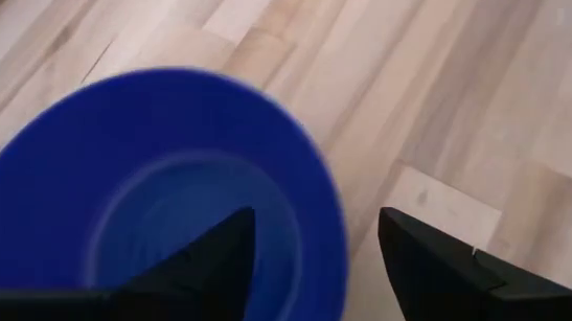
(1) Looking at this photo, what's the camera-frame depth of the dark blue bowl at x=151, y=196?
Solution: 0.133m
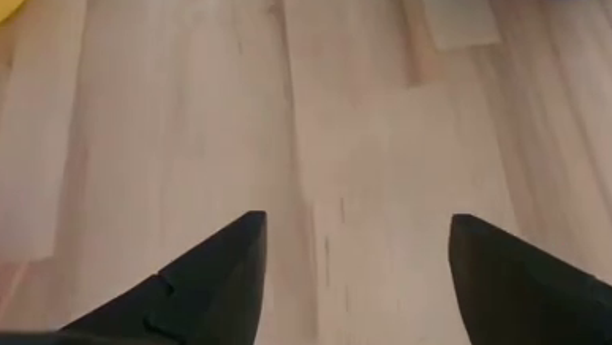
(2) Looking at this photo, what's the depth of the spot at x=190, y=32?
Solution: 0.347m
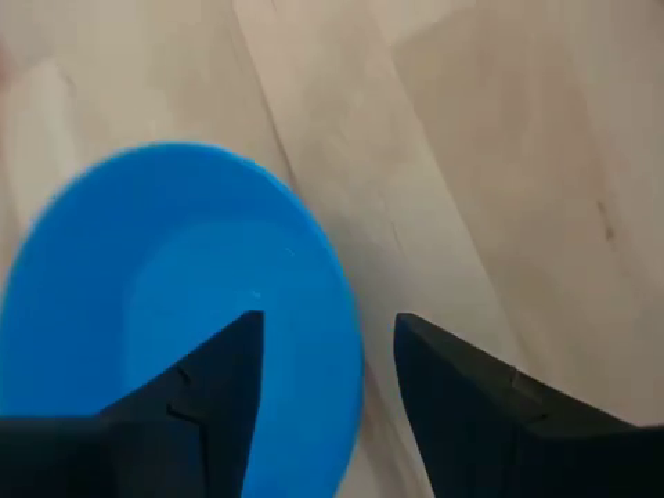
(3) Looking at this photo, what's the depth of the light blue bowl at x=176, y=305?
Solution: 0.167m
